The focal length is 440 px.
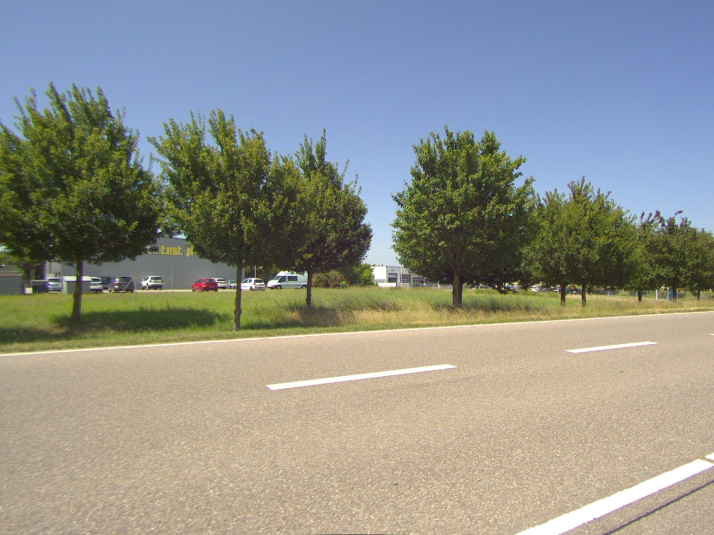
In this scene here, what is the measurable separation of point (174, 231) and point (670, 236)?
30.3 meters

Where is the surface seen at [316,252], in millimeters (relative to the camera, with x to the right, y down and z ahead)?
(-1853, -664, 20140)

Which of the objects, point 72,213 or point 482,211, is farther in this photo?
point 482,211

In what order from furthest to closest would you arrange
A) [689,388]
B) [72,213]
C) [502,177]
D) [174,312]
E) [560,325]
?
[174,312] > [502,177] > [72,213] > [560,325] > [689,388]

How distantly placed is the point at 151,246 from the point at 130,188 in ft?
8.40

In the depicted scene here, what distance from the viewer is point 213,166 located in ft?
42.3

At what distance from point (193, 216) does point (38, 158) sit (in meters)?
6.27

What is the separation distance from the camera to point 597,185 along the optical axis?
25264 mm

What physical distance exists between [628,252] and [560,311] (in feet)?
35.0

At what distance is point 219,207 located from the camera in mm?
12763

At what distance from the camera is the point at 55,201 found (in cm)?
1396

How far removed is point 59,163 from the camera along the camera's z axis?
14.8 metres

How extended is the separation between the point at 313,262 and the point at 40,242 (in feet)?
36.2

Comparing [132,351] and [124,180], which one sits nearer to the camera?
[132,351]

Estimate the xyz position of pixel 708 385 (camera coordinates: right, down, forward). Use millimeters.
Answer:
(4728, 1526, 5889)

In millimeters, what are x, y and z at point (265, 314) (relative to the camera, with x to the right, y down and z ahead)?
(-4169, 2080, 20058)

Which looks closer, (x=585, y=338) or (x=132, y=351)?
(x=132, y=351)

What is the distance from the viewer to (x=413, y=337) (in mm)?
9277

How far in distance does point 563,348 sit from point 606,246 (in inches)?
681

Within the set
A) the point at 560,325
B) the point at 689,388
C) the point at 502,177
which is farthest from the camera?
the point at 502,177

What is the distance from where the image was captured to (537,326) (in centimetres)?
1172

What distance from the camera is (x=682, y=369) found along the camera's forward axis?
22.8 ft

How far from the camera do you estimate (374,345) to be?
8258 millimetres
